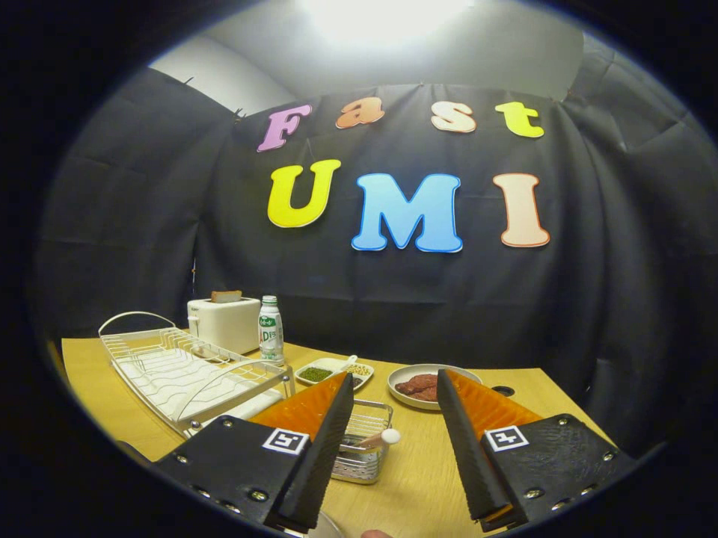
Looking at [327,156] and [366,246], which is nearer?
[366,246]

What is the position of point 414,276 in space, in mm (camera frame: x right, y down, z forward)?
(168, 27, 729)

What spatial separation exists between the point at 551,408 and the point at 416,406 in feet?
0.852

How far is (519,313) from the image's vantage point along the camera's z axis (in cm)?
61.5

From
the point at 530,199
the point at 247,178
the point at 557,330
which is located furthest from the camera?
the point at 247,178

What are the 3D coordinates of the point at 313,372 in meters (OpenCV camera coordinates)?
(-0.114, 0.270, 0.515)

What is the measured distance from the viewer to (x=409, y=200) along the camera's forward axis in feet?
2.480

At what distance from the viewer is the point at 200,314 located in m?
0.493

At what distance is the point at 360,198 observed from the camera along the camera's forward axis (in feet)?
2.633

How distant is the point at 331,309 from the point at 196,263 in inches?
30.44

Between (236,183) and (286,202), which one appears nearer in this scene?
(286,202)

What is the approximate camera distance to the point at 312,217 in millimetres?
845

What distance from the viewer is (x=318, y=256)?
2.701 ft

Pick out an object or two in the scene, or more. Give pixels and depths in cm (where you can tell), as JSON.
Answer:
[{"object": "toaster", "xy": [225, 323], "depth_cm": 53.5}, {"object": "basket", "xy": [363, 456], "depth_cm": 20.1}, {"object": "dish rack", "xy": [181, 370]}, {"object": "bottle", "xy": [271, 329], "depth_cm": 54.8}]

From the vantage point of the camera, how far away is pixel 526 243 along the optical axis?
62.7cm

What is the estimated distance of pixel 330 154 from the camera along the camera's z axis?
86.2cm

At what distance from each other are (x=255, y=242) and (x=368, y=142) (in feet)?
2.027

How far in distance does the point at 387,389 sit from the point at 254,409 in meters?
0.281
